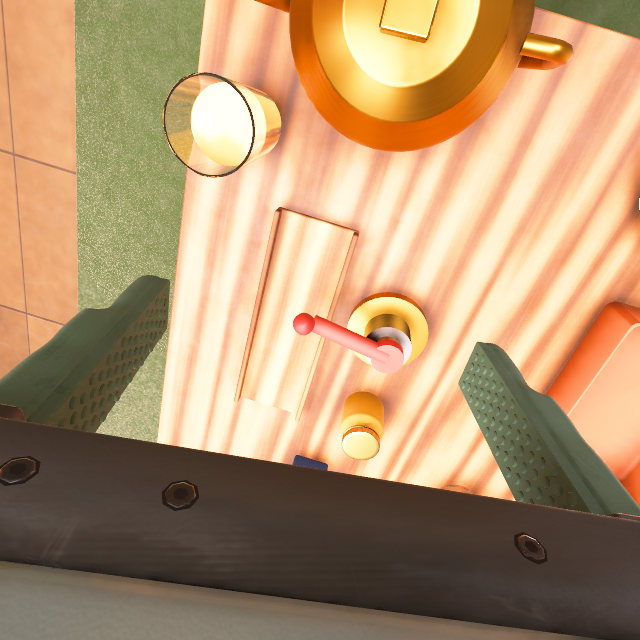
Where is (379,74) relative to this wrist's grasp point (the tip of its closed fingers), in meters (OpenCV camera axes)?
(0.037, -0.163, 0.115)

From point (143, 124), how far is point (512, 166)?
106.1cm

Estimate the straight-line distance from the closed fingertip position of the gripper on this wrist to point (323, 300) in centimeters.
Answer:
32.7

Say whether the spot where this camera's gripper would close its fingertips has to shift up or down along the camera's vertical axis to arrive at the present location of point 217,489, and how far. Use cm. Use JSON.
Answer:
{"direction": "down", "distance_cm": 1.8}

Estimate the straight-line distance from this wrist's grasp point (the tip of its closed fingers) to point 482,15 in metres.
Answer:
0.230

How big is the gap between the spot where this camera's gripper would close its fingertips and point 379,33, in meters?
0.213

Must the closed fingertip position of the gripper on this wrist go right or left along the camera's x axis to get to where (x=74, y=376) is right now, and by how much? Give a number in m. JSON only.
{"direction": "left", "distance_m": 0.054}

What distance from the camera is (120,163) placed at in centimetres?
118.9

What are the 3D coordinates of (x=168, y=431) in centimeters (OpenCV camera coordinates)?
(-22.4, 16.5, 61.8)

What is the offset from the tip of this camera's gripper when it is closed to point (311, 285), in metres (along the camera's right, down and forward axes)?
(-0.011, -0.044, 0.320)

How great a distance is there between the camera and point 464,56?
259mm

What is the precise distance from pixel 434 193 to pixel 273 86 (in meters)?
0.186

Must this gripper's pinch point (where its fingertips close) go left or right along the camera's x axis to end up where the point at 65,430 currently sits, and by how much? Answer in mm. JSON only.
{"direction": "left", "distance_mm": 38}

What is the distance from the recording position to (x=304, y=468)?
6.5cm

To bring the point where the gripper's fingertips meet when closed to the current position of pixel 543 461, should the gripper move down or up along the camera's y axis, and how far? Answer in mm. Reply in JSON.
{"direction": "down", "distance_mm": 30}

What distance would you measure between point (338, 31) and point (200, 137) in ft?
0.498

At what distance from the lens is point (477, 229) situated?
16.83 inches

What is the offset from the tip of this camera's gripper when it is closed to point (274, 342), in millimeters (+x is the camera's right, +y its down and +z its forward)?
(-57, 22, 361)

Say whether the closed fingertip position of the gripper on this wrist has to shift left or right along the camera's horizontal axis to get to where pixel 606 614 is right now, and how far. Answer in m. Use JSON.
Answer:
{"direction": "right", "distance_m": 0.036}

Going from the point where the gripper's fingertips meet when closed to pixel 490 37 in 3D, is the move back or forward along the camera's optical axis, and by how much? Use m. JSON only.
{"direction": "forward", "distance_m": 0.104}
